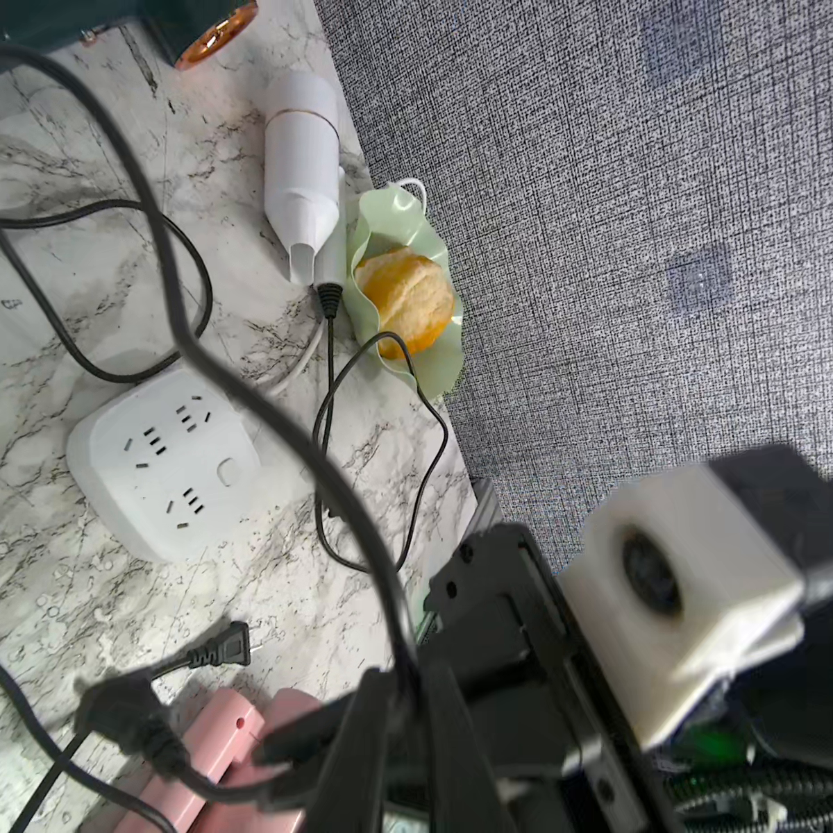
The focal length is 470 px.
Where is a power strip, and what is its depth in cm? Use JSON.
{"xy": [166, 460], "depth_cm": 27.6}
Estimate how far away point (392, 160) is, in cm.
63.3
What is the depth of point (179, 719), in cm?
29.2
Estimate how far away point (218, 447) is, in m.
0.308
